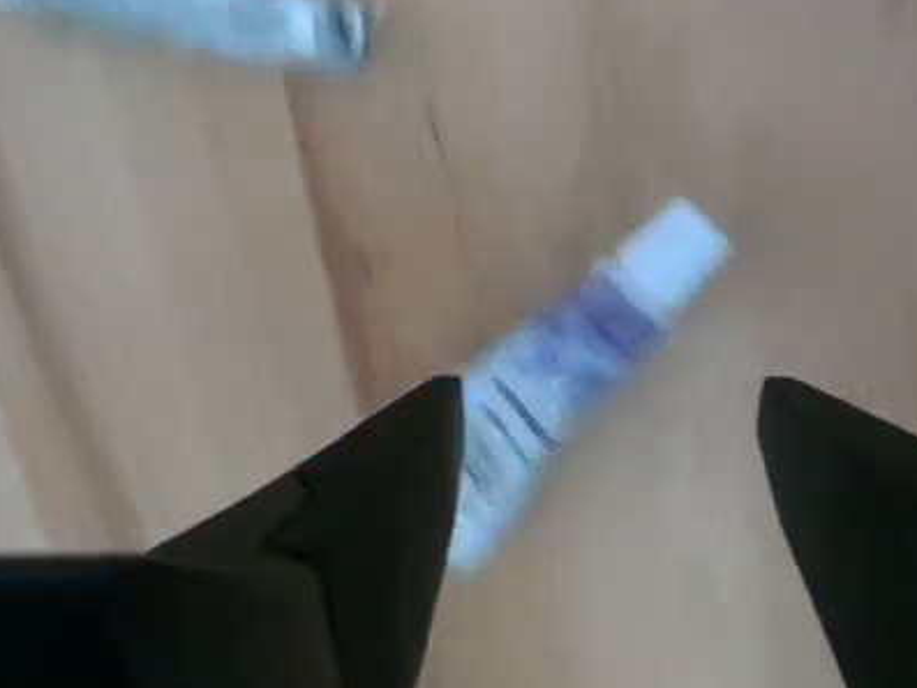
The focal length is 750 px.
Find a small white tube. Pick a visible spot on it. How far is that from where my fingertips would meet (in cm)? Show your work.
Where the fingertips would meet: at (618, 416), depth ≈ 11.0 cm
Small white tube: at (546, 375), depth ≈ 16.1 cm
Ahead = object depth − fingertip depth = 16.1 − 11.0 = 5.1 cm
Right of the fingertips ≈ -1.1 cm
Down from the fingertips ≈ 0.0 cm
Straight-line distance = √(ahead² + right² + down²) = √(5.1² + (-1.1)² + 0.0²) = 5.2 cm
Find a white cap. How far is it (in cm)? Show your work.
Pixel: (673, 252)
Edge pixels: (632, 296), (709, 220)
Size in the image = √((709 − 632)² + (296 − 220)²) = 108 px
Physical size ≈ 2.4 cm
Distance from the camera = focal length × physical size ÷ size in the image = 750 × 2.4 ÷ 108 = 16.7 cm
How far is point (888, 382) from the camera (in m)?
0.174
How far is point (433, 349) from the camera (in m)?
0.178
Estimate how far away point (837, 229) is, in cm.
16.6
